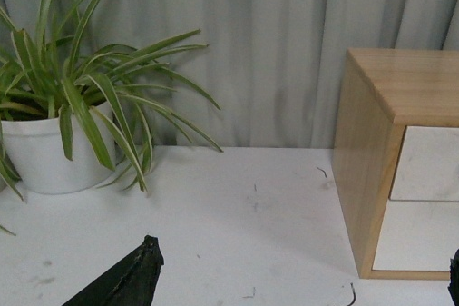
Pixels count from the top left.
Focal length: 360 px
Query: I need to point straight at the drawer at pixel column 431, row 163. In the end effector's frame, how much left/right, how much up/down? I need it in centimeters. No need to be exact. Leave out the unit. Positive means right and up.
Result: (+15, -10)
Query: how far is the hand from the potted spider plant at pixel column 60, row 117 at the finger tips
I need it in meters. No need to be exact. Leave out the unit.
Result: 0.43
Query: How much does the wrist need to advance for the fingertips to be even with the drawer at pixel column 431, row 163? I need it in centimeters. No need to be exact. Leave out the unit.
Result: 22
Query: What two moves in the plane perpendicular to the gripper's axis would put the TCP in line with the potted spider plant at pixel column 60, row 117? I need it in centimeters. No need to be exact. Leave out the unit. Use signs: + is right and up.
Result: (-26, -9)
